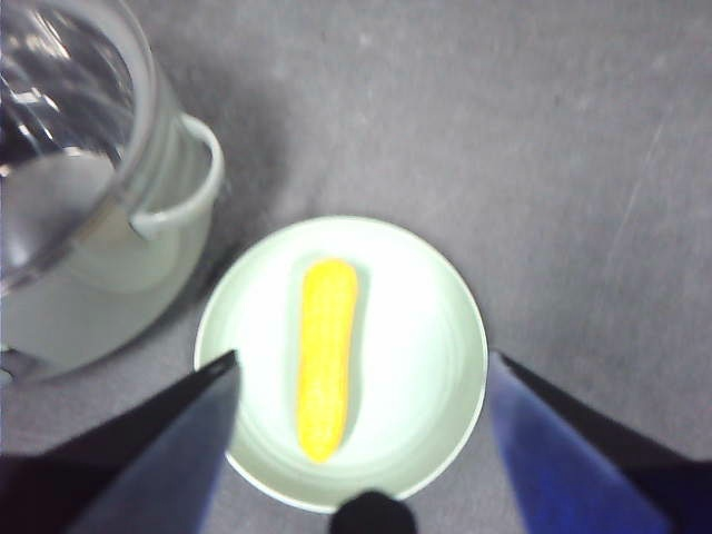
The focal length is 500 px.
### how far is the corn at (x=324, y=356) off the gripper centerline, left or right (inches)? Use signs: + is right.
-1.0

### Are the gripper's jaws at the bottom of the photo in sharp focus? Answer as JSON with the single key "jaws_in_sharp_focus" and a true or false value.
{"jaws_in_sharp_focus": false}

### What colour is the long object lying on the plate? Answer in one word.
Yellow

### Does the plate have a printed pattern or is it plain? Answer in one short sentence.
The plate is plain, with no printed pattern.

